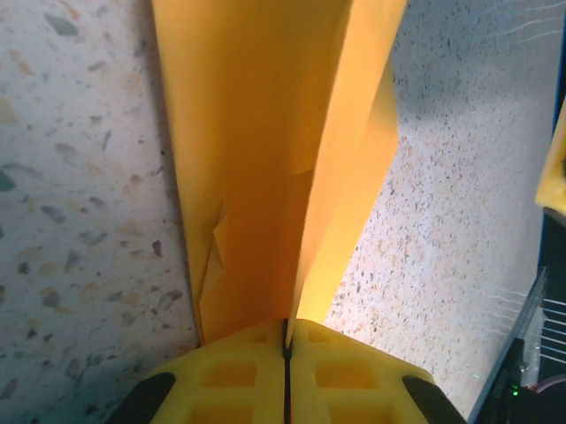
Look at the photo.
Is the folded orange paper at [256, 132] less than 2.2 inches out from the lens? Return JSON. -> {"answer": false}
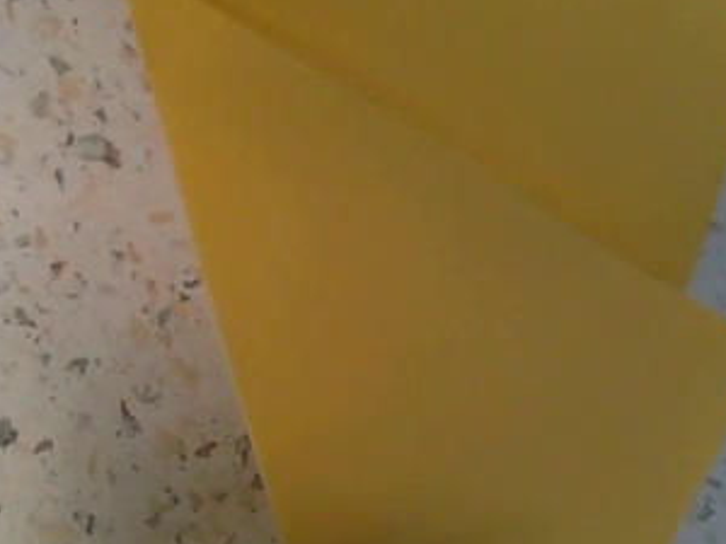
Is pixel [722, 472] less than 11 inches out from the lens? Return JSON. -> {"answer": true}
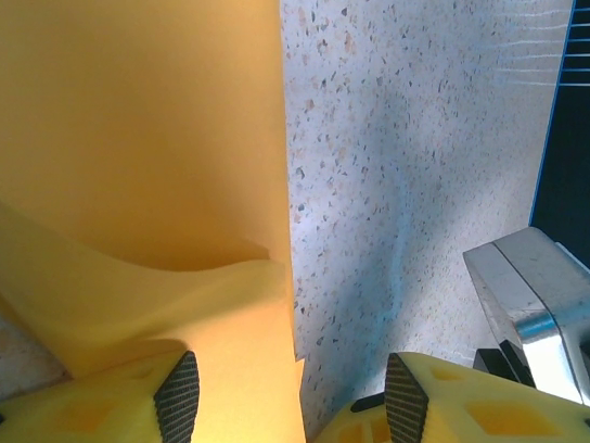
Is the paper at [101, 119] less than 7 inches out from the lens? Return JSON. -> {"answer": true}
